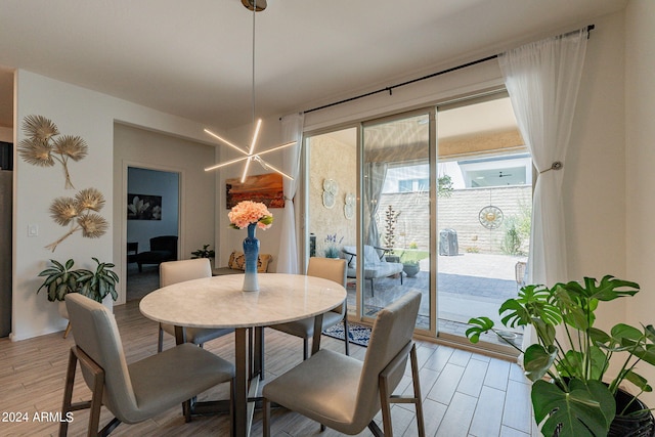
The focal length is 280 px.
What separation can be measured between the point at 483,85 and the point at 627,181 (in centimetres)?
131

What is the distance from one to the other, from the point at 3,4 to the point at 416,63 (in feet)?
10.7

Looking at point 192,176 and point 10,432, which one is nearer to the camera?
point 10,432

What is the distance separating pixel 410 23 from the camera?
2170mm

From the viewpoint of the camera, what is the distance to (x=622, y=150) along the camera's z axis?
2021 mm

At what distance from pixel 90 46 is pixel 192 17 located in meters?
1.12

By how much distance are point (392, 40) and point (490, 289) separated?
3715mm

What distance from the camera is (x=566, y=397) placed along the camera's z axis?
923 mm

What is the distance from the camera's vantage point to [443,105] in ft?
9.25

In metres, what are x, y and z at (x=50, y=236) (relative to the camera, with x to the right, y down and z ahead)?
(-3.00, 0.20, 3.04)

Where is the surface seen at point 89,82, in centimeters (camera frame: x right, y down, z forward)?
(-266, -152, 313)

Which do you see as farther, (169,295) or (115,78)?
(115,78)

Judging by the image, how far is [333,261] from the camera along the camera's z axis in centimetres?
255

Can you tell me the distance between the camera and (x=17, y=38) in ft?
7.76

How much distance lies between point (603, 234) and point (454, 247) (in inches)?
93.1

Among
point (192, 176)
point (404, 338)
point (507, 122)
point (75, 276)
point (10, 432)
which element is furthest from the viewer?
point (192, 176)

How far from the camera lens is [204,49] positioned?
99.5 inches

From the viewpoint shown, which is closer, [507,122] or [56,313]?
[56,313]

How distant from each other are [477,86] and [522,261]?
2.32 meters

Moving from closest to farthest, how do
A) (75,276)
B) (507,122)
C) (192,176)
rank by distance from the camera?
(75,276)
(507,122)
(192,176)

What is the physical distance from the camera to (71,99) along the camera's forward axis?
3.18 meters

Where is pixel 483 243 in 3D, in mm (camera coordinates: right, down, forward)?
(2363, 372, 4242)

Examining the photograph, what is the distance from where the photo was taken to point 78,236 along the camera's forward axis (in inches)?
127
